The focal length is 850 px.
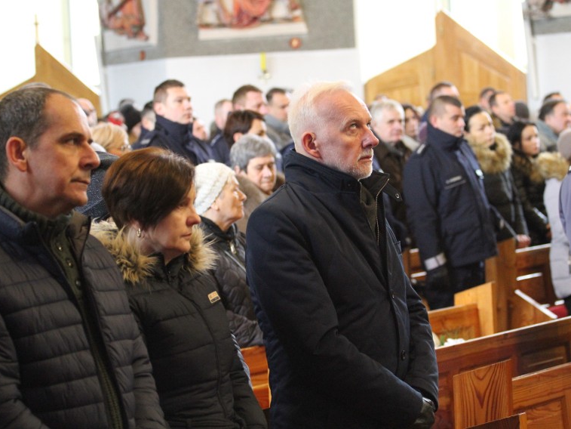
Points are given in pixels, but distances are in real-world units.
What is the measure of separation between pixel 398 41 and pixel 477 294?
9.60 meters

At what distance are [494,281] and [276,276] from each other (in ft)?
9.12

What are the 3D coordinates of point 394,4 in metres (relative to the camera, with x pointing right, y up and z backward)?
(1.73, 3.30, -13.43)

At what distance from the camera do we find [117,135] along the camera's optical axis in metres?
4.23

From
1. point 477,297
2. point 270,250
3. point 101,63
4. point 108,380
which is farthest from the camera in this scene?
point 101,63

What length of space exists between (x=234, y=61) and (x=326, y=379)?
11576 millimetres

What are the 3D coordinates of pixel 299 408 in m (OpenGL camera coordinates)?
(0.04, -0.52, -2.31)

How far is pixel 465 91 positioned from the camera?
1190cm

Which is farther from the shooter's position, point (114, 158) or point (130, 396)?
point (114, 158)

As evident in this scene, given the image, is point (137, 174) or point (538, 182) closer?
point (137, 174)

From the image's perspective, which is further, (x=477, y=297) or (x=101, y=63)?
(x=101, y=63)

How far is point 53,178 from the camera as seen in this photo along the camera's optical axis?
1.84 m

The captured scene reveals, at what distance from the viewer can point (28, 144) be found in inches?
72.5

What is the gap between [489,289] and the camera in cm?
420

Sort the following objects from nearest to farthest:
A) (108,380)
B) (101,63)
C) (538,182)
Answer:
(108,380)
(538,182)
(101,63)

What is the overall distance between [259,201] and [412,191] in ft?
4.43

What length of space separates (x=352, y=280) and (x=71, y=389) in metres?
0.84

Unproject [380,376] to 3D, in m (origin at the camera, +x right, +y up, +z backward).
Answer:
(0.25, -0.42, -2.22)

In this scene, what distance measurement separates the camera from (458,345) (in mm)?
3448

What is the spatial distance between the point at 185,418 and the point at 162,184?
615 millimetres

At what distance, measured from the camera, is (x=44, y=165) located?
184 centimetres

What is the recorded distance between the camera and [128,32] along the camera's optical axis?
13.3 meters

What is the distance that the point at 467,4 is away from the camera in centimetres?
1384
